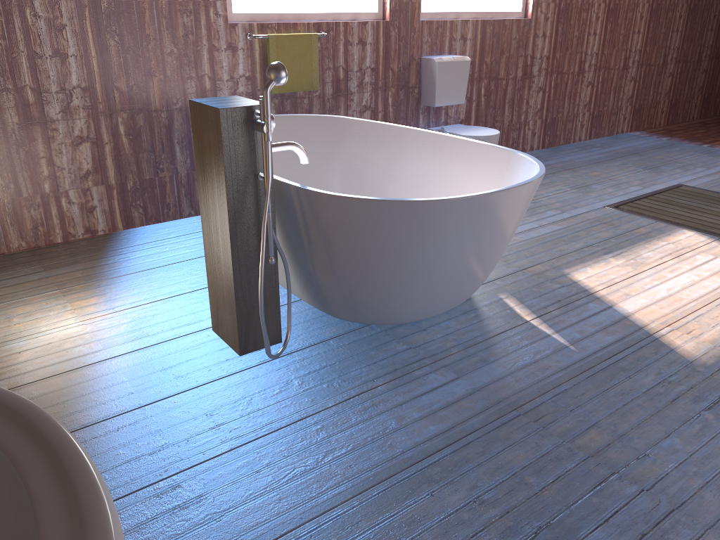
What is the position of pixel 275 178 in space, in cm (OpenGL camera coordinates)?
(-32, 35, -241)

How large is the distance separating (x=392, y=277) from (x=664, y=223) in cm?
242

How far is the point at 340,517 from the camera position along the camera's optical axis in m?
1.68

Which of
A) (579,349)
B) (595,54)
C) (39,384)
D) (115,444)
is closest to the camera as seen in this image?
(115,444)

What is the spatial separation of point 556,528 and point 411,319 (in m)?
1.13

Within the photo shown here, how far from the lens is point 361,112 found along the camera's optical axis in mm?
4589

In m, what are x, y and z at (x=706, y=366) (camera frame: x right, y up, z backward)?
(1.33, -0.37, -2.39)

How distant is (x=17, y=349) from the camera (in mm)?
2492

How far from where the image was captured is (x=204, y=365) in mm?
2384

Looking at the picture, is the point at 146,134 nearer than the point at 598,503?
No

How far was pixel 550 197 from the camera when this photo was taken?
4490mm

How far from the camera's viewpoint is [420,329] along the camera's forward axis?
2.66 m

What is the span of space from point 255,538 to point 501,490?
0.70 metres

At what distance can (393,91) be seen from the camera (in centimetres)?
471

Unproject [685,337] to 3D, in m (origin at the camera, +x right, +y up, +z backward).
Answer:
(1.36, -0.28, -2.60)

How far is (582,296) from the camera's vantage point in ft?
9.72

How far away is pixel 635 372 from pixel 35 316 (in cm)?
252

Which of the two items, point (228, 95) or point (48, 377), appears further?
point (228, 95)

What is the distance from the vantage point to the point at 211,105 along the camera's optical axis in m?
2.15

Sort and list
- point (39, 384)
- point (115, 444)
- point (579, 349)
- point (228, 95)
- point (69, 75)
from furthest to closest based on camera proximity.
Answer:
point (228, 95)
point (69, 75)
point (579, 349)
point (39, 384)
point (115, 444)

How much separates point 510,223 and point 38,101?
2.57m

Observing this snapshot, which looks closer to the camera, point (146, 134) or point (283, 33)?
point (146, 134)

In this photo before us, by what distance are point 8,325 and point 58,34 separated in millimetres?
1605
